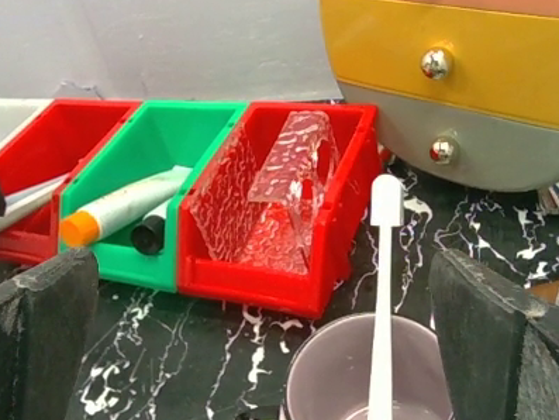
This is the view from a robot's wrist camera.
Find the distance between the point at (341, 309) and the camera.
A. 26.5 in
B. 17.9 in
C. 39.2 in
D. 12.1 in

B

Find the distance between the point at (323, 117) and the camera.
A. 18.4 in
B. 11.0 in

A

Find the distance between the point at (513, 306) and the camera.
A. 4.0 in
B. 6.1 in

A

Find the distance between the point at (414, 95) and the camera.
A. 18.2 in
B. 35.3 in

A

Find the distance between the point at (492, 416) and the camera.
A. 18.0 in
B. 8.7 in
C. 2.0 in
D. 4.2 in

D

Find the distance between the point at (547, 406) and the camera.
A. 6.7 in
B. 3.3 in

B

